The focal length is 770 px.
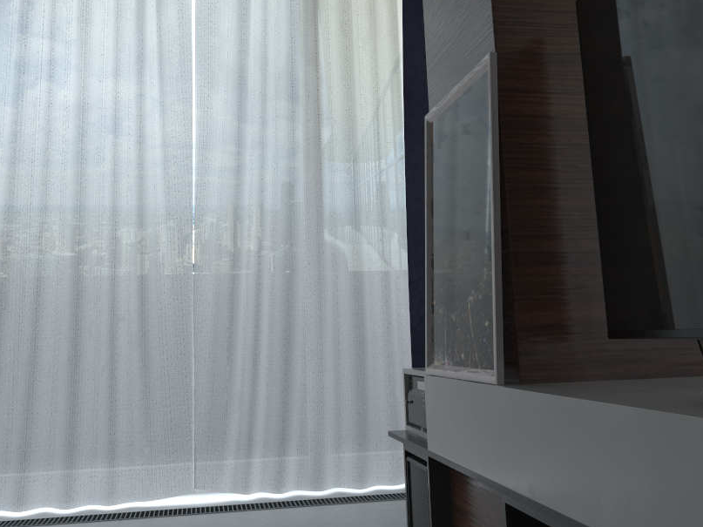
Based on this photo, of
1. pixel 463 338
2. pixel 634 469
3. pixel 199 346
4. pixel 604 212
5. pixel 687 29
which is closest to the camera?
pixel 634 469

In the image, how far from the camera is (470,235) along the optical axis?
1.76m

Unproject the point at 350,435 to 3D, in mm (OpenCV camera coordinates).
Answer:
(-4, 687, 3195)

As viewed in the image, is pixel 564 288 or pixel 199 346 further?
pixel 199 346

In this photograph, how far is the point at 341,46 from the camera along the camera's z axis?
332cm

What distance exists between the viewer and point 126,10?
320 cm

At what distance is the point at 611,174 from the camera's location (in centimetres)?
149

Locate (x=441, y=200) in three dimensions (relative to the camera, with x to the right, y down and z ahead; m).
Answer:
(0.23, -0.16, 1.99)

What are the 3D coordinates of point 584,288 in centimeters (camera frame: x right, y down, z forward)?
(49, 5, 163)

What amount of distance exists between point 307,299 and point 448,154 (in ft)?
4.69

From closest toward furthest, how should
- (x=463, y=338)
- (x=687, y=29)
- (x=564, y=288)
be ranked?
(x=687, y=29)
(x=564, y=288)
(x=463, y=338)

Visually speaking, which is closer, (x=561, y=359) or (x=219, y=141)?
(x=561, y=359)

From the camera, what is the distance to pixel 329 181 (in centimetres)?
332

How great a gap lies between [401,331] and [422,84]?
1.09 m

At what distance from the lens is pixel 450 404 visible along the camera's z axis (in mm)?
1845

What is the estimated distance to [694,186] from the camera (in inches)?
49.0

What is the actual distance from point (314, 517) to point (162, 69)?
186cm

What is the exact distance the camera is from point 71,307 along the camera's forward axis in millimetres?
3006

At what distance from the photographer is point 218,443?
308 cm

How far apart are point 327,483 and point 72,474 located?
0.97 meters

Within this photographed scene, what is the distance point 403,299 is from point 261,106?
3.36 feet

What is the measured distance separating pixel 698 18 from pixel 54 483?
8.95 ft

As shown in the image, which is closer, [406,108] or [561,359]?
[561,359]
